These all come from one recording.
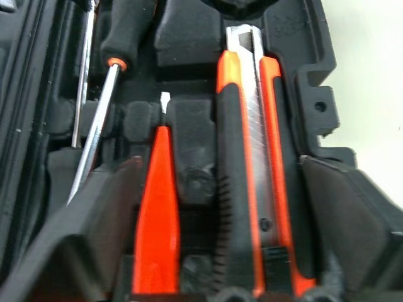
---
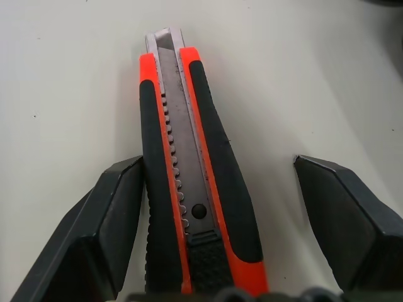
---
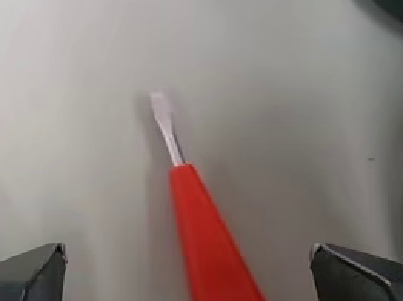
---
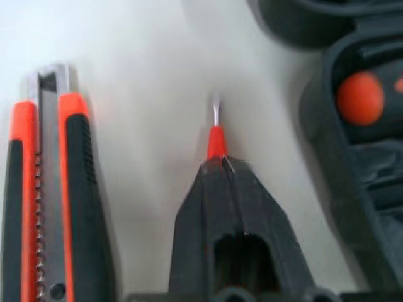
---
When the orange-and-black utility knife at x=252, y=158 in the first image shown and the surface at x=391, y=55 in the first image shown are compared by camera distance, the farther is the surface at x=391, y=55 in the first image shown.
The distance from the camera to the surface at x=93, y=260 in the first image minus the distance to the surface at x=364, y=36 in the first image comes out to -79 millimeters.
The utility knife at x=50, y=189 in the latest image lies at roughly 101 millimeters from the camera.
